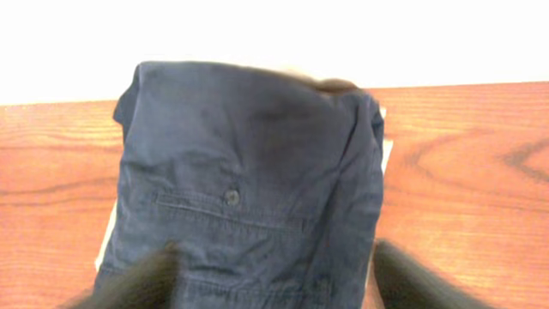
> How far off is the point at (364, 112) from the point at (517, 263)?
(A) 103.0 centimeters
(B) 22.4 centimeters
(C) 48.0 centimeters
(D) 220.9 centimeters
B
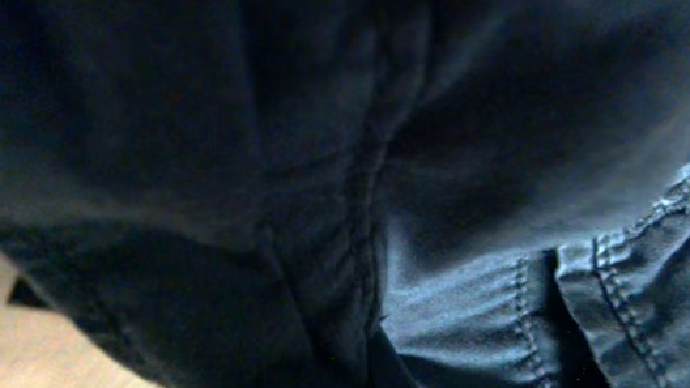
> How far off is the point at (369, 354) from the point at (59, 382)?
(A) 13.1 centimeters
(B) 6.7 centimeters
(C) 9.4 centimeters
B
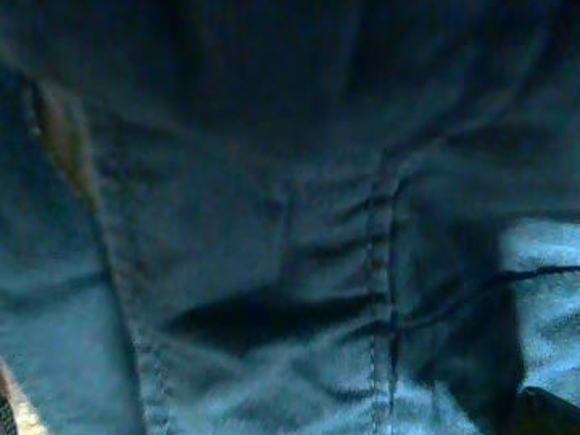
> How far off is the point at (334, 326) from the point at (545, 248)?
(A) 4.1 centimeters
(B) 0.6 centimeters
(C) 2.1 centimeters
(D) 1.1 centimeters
A
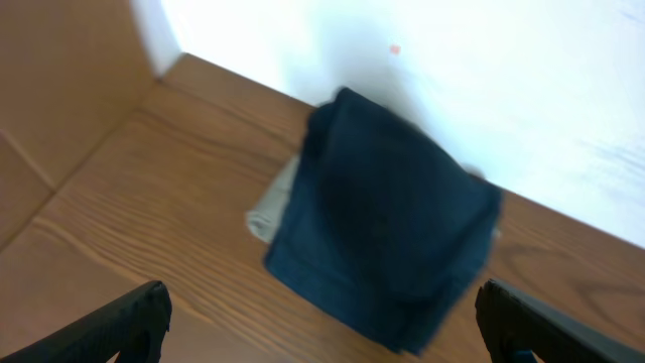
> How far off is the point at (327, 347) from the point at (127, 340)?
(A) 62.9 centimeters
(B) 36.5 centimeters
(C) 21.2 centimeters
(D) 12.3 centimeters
B
